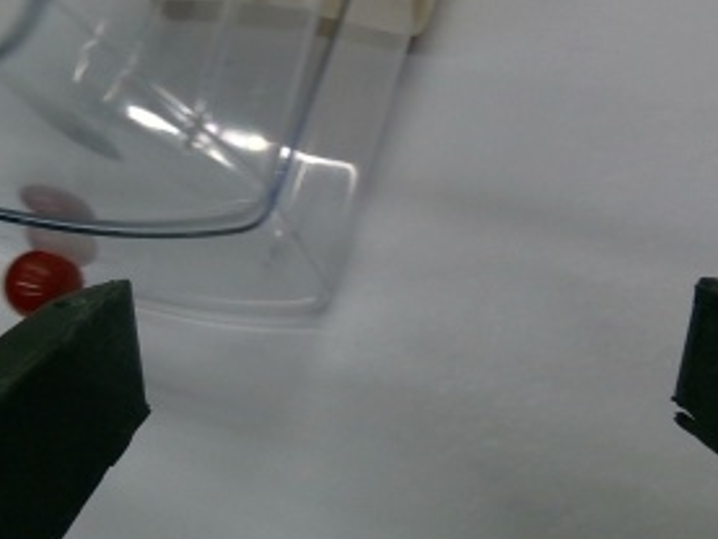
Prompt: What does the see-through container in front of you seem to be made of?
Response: It seems to be made of clear plastic.

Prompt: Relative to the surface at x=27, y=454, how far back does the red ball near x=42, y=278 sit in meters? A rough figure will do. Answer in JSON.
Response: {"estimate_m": 0.07}

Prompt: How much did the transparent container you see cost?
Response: I can't tell its price from the photo.

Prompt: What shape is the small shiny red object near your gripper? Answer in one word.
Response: Round

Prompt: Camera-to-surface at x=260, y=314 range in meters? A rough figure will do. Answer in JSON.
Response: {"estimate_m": 0.16}

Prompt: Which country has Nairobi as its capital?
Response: Kenya

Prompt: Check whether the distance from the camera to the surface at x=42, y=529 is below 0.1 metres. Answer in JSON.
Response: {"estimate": true}

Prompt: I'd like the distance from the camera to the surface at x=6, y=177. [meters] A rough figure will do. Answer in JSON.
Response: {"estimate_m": 0.20}

